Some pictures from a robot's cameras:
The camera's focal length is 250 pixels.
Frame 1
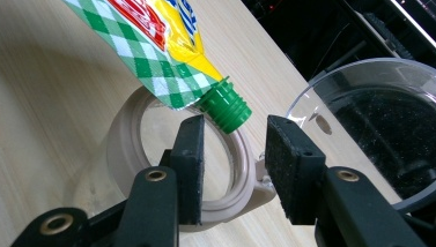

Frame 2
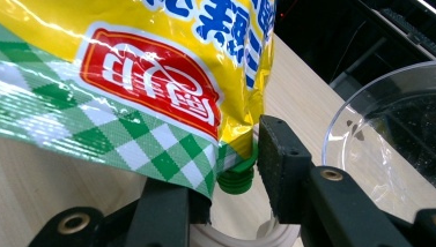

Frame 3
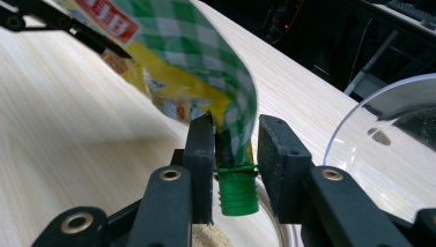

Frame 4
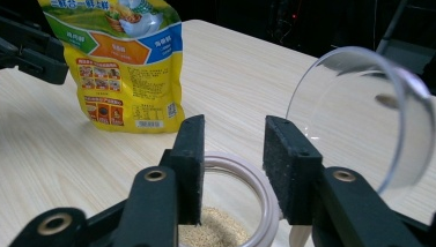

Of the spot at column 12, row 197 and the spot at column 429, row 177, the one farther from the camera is the spot at column 429, row 177.
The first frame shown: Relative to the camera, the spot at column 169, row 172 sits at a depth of 2.7 inches.
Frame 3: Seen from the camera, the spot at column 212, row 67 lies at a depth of 3.9 inches.
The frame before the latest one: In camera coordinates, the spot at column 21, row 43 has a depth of 12.0 inches.
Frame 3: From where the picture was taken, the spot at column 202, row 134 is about 3.4 inches away.
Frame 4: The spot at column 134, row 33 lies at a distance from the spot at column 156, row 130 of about 5.0 inches.
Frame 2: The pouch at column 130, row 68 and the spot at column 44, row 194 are 5.4 inches apart.
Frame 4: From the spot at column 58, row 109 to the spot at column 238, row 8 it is 61.6 inches.
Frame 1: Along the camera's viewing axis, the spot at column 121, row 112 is 4.4 inches out.
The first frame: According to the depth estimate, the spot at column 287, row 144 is 3.3 inches from the camera.
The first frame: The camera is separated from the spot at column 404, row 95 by 4.8 inches.
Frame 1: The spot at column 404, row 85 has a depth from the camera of 4.8 inches.
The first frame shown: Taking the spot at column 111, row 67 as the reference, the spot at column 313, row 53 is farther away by 64.0 inches.
